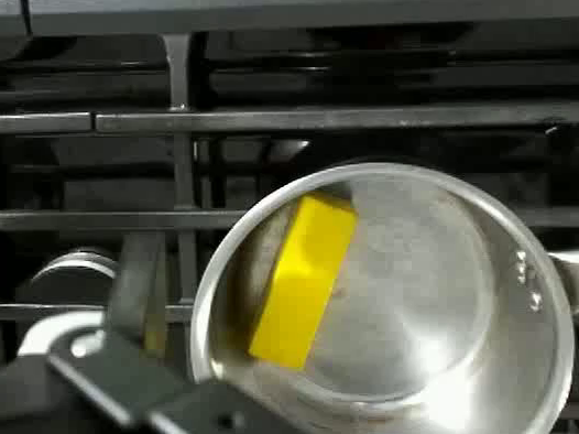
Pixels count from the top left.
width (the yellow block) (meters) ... 0.030
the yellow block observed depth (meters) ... 0.379
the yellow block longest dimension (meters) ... 0.085
